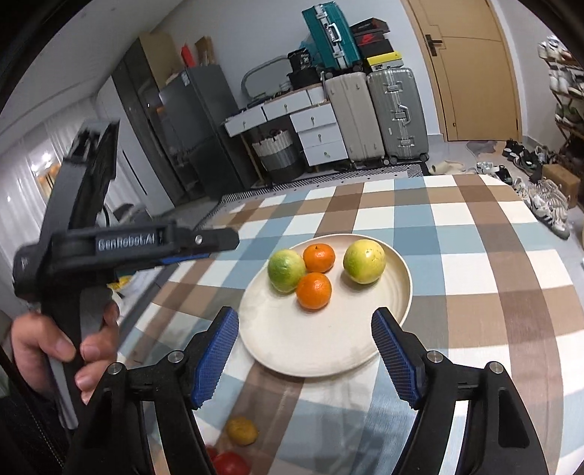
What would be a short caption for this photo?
Gripper over a table with fruit
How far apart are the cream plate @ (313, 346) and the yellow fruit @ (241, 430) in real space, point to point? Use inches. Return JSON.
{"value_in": 4.6}
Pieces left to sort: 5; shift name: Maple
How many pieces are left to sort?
There are 5 pieces left to sort.
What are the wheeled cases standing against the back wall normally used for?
They are used to carry clothes and belongings when travelling.
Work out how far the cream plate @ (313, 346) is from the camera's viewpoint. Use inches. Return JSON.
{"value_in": 8.7}
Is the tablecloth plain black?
No, it is checked.
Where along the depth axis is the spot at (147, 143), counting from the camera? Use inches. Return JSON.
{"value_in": 116.4}
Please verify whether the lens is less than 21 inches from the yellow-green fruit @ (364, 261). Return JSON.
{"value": true}
